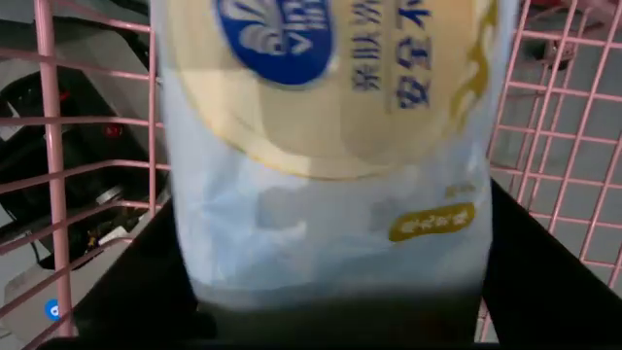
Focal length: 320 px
### distance camera the surface at 77,42
A) 0.567 metres B) 0.270 metres
A) 0.567 metres

### What is the distance between the surface at 77,42 and the surface at 82,100, measured point to point?
A) 0.173 metres B) 0.102 metres
B) 0.102 metres

### Give the depth of the surface at 134,51 relative to the camera.
A) 0.351 metres B) 0.583 metres
B) 0.583 metres

### Does the gap between the lens and the surface at 82,100 exceed 0.4 metres?
A) Yes B) No
A) Yes

